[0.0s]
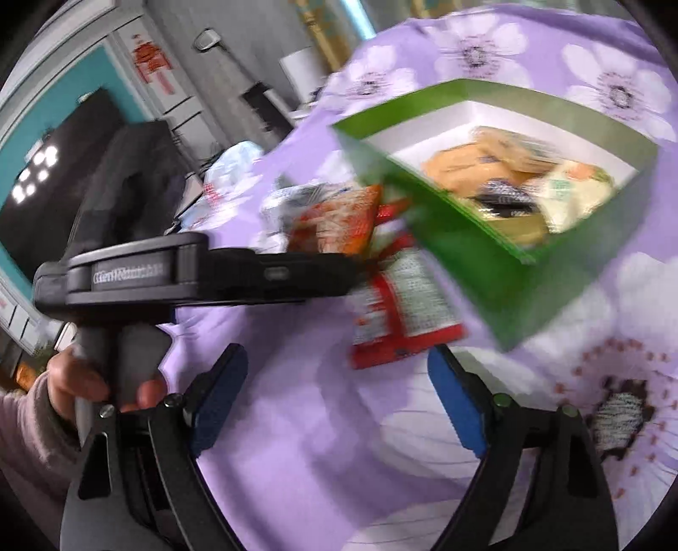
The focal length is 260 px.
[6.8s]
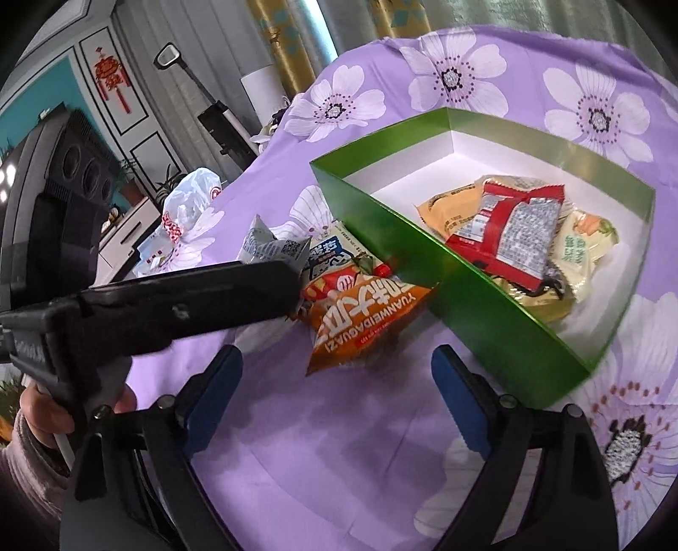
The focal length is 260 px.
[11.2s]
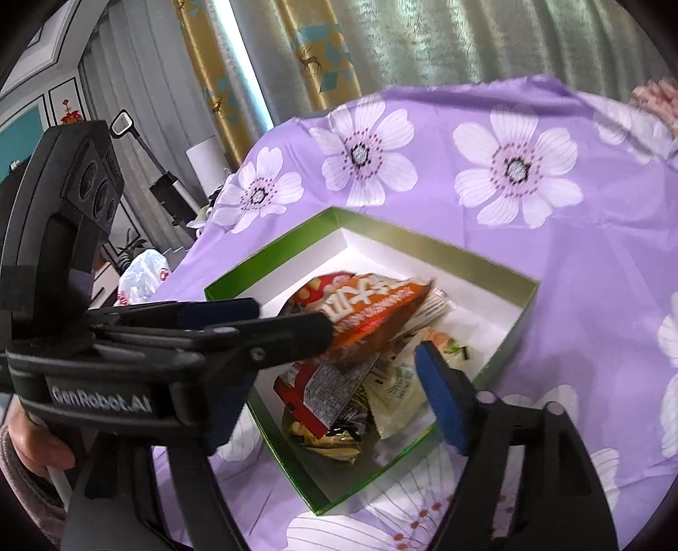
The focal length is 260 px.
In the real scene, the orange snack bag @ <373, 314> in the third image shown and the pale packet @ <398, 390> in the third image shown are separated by 2.7 inches, point to point.
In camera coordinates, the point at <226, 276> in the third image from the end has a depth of 2.9 inches.
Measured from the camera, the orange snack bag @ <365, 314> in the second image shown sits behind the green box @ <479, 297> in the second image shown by 1.1 inches.
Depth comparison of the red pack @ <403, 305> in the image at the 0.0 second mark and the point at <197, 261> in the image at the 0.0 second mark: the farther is the red pack @ <403, 305> in the image at the 0.0 second mark.
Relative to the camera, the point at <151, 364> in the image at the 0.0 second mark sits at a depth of 4.1 inches.
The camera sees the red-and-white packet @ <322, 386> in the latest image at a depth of 5.9 inches.
